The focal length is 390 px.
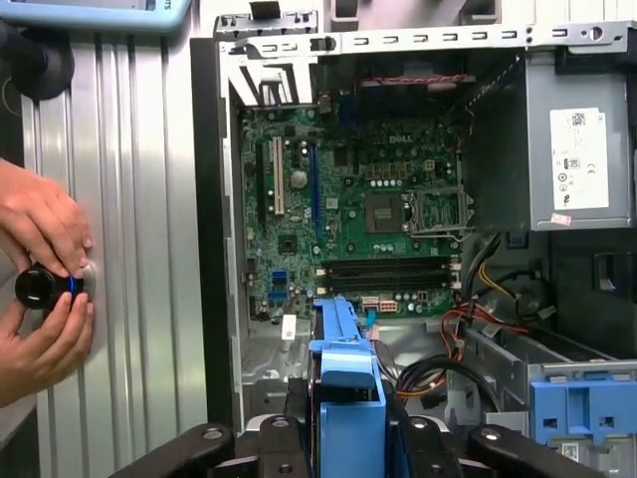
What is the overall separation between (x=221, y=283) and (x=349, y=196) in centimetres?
20.4

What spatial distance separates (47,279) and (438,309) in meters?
0.44

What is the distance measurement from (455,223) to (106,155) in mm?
419

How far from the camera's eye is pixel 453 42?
0.29m

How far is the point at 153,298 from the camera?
47.6cm

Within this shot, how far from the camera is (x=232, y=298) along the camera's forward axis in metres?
0.30

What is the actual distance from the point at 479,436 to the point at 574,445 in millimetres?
276

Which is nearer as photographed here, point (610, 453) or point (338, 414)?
point (338, 414)

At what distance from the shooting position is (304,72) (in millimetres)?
343

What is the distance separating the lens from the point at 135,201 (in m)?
0.47

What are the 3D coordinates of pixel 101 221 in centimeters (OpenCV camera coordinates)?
(-26.3, -2.8, 47.3)

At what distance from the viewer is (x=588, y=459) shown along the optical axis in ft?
1.00

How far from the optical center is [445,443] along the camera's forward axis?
10.6cm

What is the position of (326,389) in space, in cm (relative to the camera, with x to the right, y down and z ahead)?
(0.3, 4.8, 12.9)

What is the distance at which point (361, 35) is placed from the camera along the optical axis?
11.47 inches

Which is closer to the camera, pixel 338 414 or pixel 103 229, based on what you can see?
pixel 338 414

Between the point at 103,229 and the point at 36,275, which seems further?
the point at 103,229
